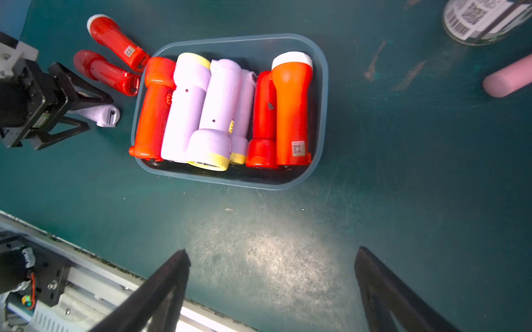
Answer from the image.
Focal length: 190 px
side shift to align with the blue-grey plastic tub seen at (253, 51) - Left 16 mm
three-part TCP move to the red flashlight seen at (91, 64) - Left 305 mm, up 80 mm, forward 291 mm
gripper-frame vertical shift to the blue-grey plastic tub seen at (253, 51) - Up 95 mm
